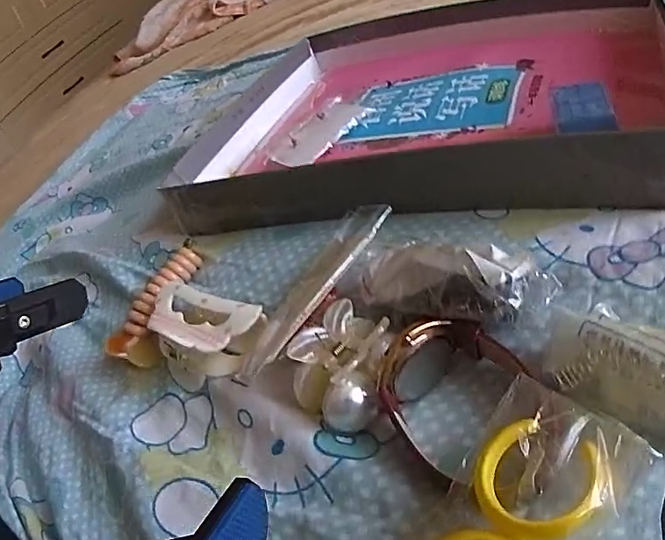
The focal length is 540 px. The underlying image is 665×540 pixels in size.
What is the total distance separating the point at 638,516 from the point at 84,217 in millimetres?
506

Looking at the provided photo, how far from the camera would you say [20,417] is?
0.306 m

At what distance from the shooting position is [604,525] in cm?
13.1

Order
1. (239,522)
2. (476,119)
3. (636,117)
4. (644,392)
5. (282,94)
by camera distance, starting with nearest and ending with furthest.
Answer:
(239,522), (644,392), (636,117), (476,119), (282,94)

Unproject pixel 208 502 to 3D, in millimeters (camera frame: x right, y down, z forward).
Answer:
(-53, 88, 194)

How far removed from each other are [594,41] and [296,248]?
263 millimetres

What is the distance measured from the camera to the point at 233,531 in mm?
99

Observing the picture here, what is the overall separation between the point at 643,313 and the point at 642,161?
0.218 feet

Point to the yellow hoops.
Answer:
(509,530)

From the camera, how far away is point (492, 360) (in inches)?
7.27

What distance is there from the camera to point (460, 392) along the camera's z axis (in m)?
0.187

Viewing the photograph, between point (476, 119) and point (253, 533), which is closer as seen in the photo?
point (253, 533)

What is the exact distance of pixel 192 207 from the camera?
1.074ft

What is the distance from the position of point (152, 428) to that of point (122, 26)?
8.531ft

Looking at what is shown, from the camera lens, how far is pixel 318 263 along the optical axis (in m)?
0.234

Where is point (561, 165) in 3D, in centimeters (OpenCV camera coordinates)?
(9.5, -4.7, 21.1)

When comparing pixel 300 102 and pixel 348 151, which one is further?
pixel 300 102

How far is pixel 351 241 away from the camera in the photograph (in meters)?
0.225
